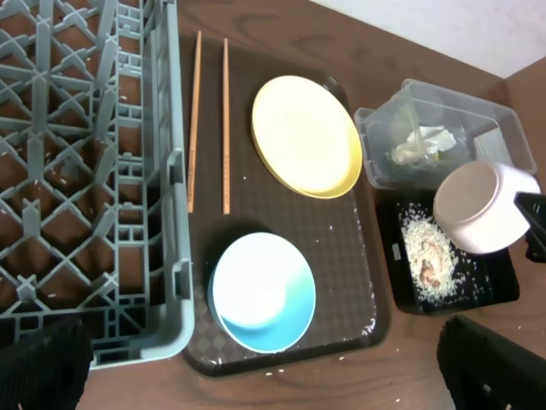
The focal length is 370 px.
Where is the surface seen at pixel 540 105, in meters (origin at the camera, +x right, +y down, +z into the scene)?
(0.643, -0.240, 0.904)

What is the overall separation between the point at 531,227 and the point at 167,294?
1.271 feet

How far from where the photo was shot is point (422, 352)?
0.530 m

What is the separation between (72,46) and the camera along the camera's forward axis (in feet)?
1.251

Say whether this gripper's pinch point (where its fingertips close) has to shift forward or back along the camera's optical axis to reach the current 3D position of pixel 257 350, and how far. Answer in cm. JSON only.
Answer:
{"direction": "forward", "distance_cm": 25.9}

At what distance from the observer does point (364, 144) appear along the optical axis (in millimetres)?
587

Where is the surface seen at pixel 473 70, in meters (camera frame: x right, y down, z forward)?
(0.477, -0.321, 0.891)

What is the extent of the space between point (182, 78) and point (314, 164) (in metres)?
0.208

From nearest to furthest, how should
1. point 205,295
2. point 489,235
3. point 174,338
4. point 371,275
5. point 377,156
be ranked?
point 174,338 → point 205,295 → point 489,235 → point 371,275 → point 377,156

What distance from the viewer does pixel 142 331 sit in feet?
1.071

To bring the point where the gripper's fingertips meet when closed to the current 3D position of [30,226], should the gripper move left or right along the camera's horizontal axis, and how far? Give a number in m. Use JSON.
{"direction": "left", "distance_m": 0.184}

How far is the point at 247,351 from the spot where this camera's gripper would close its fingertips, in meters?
0.322

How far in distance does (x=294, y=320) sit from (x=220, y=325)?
0.083 m

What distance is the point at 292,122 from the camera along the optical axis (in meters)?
0.523

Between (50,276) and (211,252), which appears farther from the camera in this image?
(211,252)

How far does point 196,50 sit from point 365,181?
1.003ft

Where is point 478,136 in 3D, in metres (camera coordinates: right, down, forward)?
(0.404, -0.136, 0.739)

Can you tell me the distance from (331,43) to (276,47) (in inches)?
4.84

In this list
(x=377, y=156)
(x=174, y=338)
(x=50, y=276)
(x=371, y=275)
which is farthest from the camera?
(x=377, y=156)

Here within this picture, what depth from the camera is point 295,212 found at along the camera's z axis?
0.481 m

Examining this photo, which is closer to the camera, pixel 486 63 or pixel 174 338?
pixel 174 338

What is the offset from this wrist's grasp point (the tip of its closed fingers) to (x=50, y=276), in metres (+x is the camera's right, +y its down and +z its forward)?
(-0.185, 0.027, 0.211)

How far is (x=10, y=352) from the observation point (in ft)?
0.224

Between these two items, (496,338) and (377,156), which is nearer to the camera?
(496,338)

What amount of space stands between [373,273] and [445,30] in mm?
553

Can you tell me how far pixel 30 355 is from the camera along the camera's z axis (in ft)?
0.230

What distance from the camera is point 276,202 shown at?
470 mm
